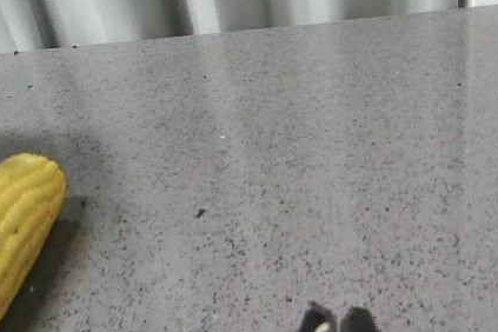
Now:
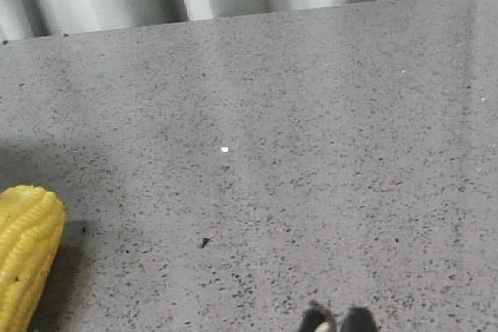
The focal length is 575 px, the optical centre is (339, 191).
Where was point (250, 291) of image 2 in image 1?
[243, 253]
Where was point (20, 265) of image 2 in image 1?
[20, 220]
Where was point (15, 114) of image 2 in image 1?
[22, 111]
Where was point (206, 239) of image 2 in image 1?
[202, 210]
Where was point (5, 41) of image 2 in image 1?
[16, 52]
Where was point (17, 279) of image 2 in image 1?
[16, 231]
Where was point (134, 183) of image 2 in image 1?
[134, 165]
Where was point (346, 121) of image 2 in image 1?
[341, 113]
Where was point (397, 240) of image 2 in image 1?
[387, 210]
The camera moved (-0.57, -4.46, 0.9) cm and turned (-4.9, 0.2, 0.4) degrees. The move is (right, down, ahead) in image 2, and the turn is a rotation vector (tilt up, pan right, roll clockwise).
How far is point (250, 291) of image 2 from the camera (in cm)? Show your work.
In image 1: (243, 253)
Lens distortion: small
Without the rotation = (243, 253) rotated by (4.9, -0.2, -0.4) degrees = (242, 204)
Shift in y = 204 - 291 = -87 px
Pixels from centre = 204 - 191 = 13 px
Depth = (focal length × move down - pixels from centre × move ahead) / shift = (575 × (-4.46) - 13 × 0.9) / (-87) = (-2564.5 - 11.7) / (-87) = -2576.2 / (-87) = 29.6 cm
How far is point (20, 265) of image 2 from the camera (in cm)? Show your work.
In image 1: (20, 220)
Lens distortion: small
Without the rotation = (20, 220) rotated by (4.9, -0.2, -0.4) degrees = (18, 173)
Shift in y = 173 - 265 = -92 px
Pixels from centre = 173 - 191 = -18 px
Depth = (focal length × move down - pixels from centre × move ahead) / shift = (575 × (-4.46) - (-18) × 0.9) / (-92) = (-2564.5 - (-16.2)) / (-92) = -2548.3 / (-92) = 27.7 cm
